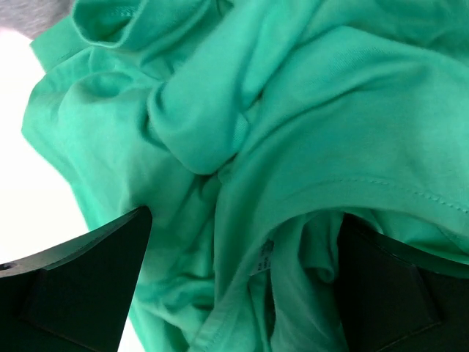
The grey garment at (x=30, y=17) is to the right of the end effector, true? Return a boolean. False
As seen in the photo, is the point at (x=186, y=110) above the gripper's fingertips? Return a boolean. True
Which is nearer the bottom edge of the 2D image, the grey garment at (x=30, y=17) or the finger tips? The finger tips
